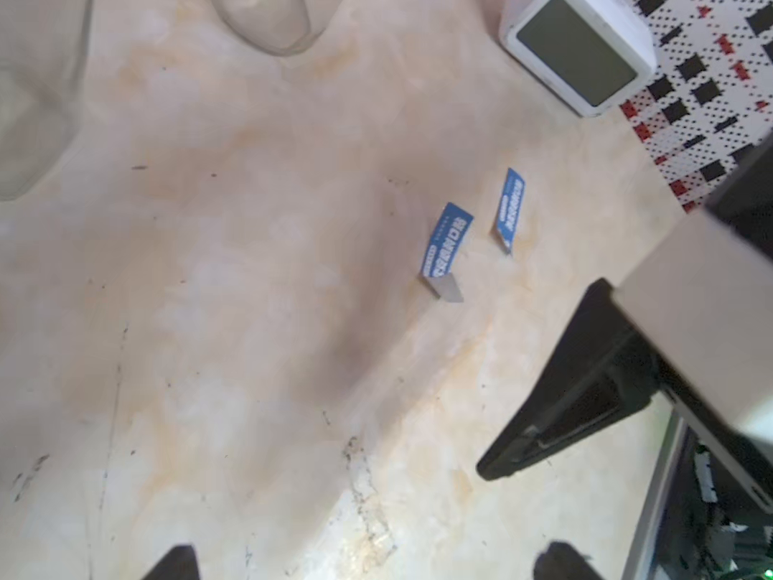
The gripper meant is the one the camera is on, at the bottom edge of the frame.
1. How far left or right of the fingertips is the blue sticker at 448,232, in m?
0.054m right
2. How far does the TCP still need to travel forward to reach the level of the blue sticker at 448,232, in m?
0.245m
3. how far is the curled blue printed label at 511,202 away from the gripper tips
(Unit: m)
0.328m
